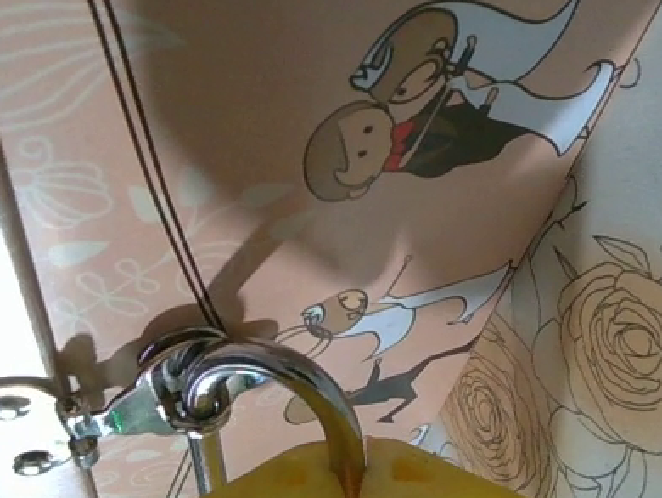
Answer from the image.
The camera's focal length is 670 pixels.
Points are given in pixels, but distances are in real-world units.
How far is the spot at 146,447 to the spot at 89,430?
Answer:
14 millimetres.
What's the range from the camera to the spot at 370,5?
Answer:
60 millimetres.
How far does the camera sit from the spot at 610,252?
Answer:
89 millimetres.
